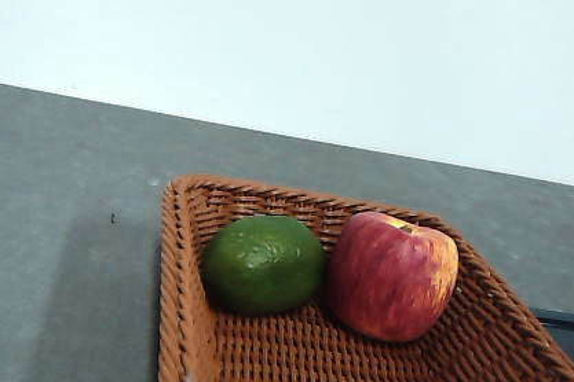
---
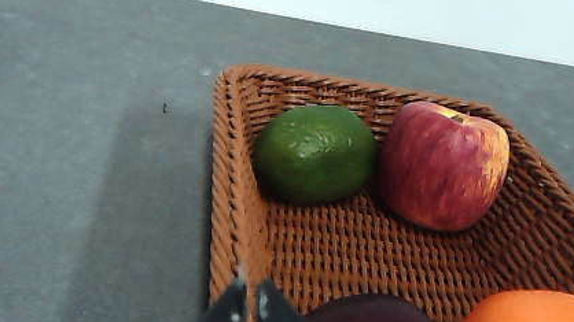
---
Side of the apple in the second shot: right.
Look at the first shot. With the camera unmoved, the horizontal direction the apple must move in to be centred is left.
